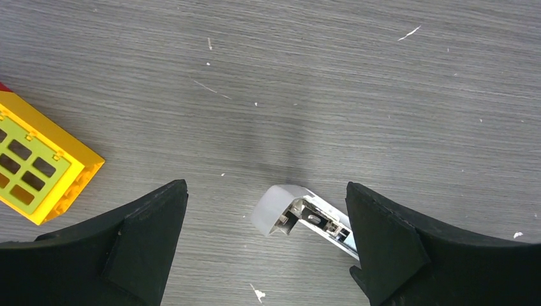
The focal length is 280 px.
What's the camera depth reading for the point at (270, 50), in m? 0.251 meters
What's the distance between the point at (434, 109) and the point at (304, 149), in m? 0.135 meters
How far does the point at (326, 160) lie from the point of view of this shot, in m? 0.266 meters
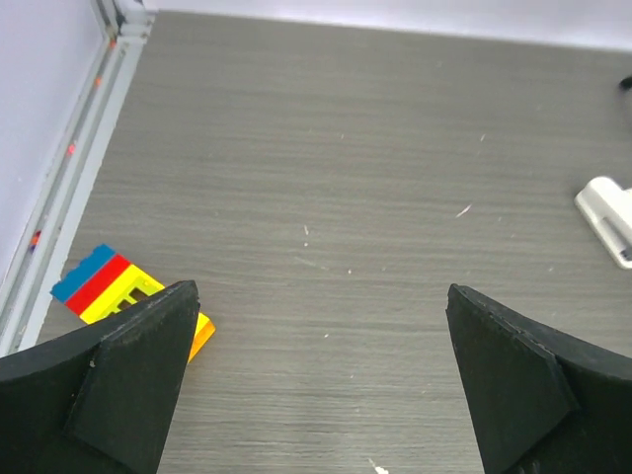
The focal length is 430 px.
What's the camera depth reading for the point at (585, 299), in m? 0.446 meters
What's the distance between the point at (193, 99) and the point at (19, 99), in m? 0.191 meters
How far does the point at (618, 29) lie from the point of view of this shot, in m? 0.653 meters
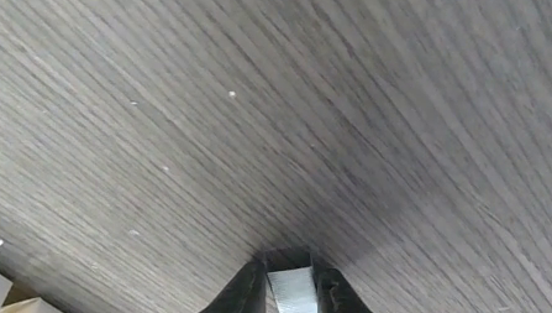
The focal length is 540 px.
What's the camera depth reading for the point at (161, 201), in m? 0.134 meters
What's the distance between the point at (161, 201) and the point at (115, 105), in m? 0.028 meters
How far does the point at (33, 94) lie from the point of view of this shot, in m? 0.117 meters
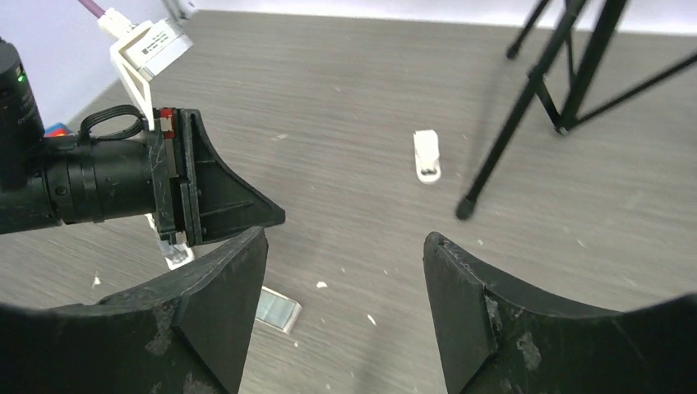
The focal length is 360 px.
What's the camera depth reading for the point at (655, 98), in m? 0.440 meters
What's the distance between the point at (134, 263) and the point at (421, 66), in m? 0.484 meters
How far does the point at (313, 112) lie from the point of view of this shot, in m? 0.530 meters
